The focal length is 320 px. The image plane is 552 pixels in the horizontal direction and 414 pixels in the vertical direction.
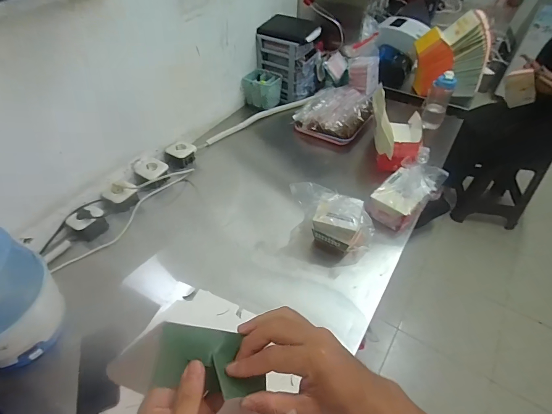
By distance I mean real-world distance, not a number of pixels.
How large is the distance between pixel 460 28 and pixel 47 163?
1.376 m

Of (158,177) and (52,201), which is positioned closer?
(52,201)

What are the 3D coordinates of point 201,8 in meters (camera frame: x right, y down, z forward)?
(-0.229, -0.604, 0.986)

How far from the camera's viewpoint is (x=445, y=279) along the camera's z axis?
177.9 cm

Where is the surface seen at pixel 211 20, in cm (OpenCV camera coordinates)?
(-20.7, -59.5, 103.9)

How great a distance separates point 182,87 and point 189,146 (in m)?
0.195

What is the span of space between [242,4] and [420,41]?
0.669 meters

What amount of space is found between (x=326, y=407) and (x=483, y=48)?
4.369 feet

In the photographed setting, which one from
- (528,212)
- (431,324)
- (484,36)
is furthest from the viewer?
(528,212)

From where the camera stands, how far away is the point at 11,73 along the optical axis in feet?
2.154

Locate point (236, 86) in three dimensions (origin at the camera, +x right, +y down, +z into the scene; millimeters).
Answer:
(-156, -473, 1279)

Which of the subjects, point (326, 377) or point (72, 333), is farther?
point (72, 333)

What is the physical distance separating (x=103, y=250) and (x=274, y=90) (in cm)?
82.3

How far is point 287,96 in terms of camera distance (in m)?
1.341

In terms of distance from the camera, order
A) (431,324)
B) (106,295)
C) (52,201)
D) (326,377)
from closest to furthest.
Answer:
(326,377) → (52,201) → (106,295) → (431,324)

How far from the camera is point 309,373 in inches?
11.18

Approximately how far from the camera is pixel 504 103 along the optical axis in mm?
1576

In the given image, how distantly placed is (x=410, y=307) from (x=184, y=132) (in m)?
1.369

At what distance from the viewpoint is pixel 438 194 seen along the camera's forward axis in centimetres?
181.4

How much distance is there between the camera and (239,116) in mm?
1323

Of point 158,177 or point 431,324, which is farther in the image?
point 431,324

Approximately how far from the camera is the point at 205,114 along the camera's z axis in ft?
3.948

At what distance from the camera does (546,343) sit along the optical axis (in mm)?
1487
